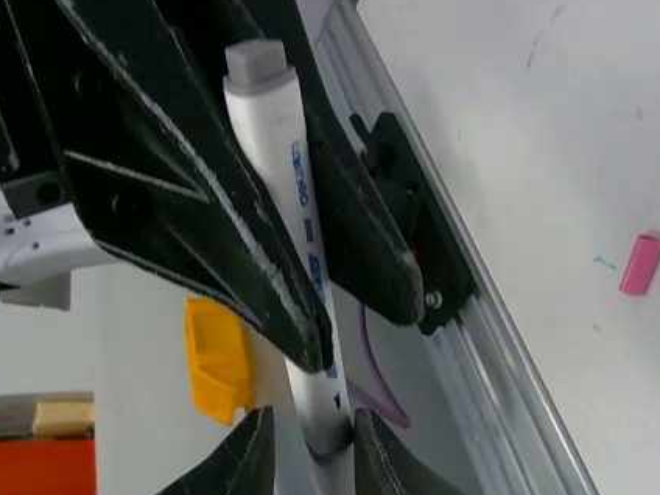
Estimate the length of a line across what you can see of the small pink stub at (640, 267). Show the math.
Actual span ≈ 3.4 cm
Edge pixels: (629, 295), (655, 233)
Span in the image = √((655 - 629)² + (295 - 233)²) = 67 px
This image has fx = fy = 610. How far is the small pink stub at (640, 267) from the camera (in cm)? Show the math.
Depth = focal length × actual span / span in the image = 610 × 3.4 / 67 = 31.0 cm
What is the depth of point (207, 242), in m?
0.118
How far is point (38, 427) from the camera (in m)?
2.150
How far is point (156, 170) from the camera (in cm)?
12.2
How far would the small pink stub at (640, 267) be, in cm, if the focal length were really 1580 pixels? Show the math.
Depth = focal length × actual span / span in the image = 1580 × 3.4 / 67 = 80.2 cm
